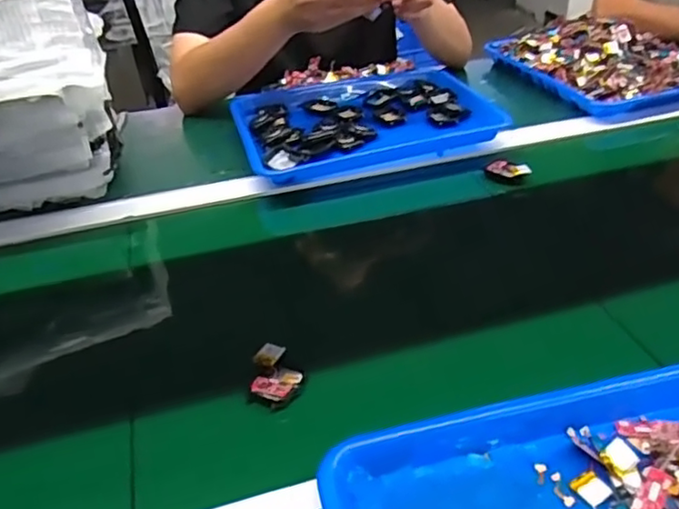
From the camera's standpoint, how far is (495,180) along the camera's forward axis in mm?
731

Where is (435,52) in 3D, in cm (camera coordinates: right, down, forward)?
(14.7, -30.9, 93.6)

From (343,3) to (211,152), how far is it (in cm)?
26.4

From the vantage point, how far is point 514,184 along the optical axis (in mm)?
725

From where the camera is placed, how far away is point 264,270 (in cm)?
119.2

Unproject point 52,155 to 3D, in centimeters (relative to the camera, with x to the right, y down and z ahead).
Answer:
(-30.4, -10.4, 66.2)

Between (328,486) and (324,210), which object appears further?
(324,210)

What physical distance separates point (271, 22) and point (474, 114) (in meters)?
0.289

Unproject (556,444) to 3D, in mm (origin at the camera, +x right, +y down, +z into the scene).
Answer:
(150, 131, 420)

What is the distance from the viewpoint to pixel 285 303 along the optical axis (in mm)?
1203

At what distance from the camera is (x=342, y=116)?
84.2 cm

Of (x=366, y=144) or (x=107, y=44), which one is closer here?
(x=366, y=144)

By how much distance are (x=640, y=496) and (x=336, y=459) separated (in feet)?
0.595

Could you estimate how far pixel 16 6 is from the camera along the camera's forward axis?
72.7 cm

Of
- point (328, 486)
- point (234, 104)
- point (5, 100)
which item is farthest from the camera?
point (234, 104)

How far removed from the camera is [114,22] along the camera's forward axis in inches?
61.25

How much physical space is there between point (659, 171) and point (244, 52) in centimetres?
96.0

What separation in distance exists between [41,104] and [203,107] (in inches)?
12.56

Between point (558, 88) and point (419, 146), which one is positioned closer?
point (419, 146)

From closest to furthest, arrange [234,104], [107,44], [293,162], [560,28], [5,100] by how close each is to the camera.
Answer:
1. [5,100]
2. [293,162]
3. [234,104]
4. [560,28]
5. [107,44]

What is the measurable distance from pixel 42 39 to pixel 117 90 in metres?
1.150

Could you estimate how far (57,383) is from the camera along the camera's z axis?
1049 millimetres

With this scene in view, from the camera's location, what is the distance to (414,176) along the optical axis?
0.789 m
